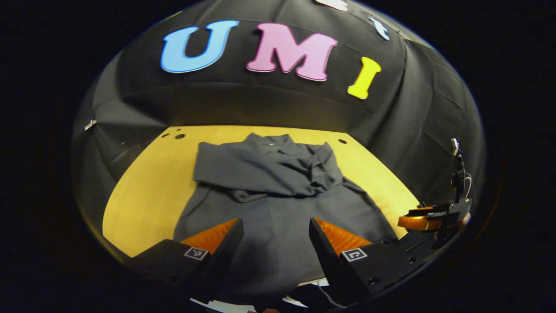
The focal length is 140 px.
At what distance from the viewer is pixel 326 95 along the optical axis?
1.937 feet

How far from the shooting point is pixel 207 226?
0.752 ft

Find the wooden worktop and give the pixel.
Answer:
[147,183]

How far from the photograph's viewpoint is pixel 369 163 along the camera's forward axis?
559mm

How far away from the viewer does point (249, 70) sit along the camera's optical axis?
1.484 ft

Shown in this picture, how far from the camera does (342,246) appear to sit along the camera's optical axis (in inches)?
3.01

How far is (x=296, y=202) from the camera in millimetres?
322

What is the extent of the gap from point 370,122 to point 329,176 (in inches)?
28.23

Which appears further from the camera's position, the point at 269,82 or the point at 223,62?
the point at 269,82

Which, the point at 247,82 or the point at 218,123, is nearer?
the point at 247,82

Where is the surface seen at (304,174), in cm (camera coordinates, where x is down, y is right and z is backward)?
(4.5, 7.5, -37.9)

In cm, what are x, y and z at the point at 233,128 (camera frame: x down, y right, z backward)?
(-17.8, -21.8, -66.1)

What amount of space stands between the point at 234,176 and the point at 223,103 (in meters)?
0.447

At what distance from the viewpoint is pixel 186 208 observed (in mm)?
252

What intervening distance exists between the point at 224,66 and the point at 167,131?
476 mm

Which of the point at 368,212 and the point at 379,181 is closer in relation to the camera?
the point at 368,212

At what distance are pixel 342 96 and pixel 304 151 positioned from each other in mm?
413

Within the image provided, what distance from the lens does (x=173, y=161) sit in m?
0.390

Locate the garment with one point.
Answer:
(278, 204)
